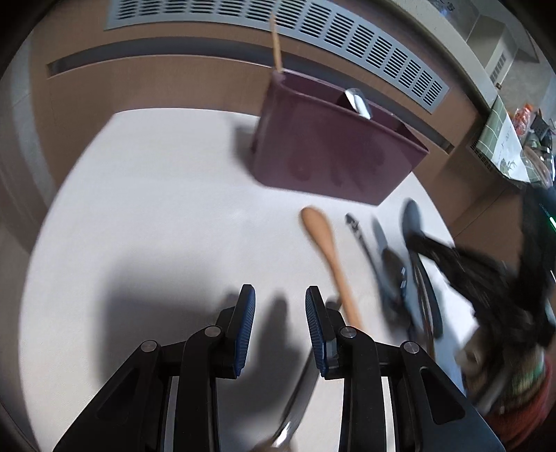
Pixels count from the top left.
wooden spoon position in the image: (327, 254)
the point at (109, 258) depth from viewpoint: 12 cm
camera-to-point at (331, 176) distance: 21 cm
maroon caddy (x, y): (330, 150)
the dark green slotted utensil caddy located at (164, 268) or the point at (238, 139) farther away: no dark green slotted utensil caddy in view
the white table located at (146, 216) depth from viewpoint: 15 cm
